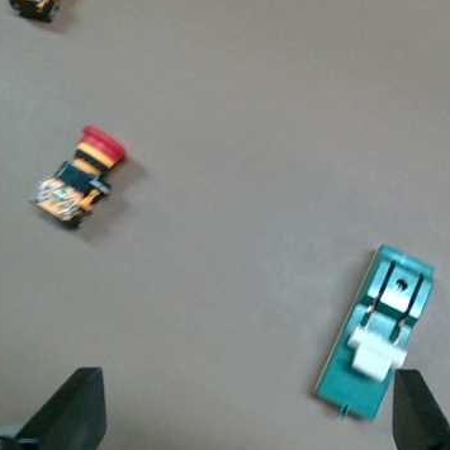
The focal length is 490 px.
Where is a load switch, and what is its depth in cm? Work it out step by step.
Pixel: (378, 330)
Edges: (341, 412), (412, 257)
Apparent size = sqrt((412 - 341)^2 + (412 - 257)^2) = 170 px
Actual size: about 11.9 cm
Depth = focal length * actual size / apparent size = 490 * 11.9 / 170 = 34.3 cm
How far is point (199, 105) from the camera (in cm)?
42.5
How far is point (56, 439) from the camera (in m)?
0.118
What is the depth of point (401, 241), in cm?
39.4
